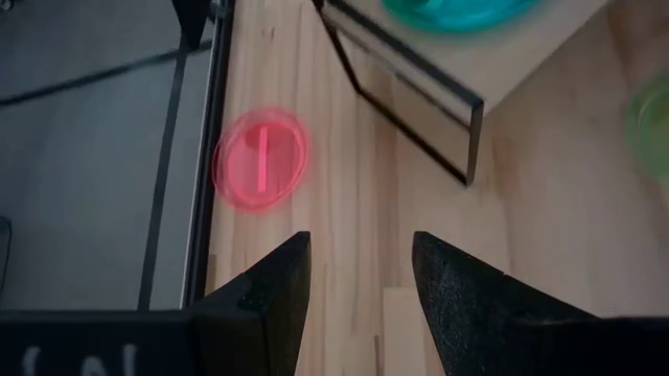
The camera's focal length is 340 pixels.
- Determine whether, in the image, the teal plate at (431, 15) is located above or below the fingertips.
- In the image, the teal plate at (431, 15) is above the fingertips.
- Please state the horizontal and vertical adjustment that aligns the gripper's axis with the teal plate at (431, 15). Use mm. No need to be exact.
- You'd go 70 mm to the right and 99 mm up.
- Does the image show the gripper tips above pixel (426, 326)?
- Yes.
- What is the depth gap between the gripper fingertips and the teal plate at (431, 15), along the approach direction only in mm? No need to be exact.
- Still 226 mm.
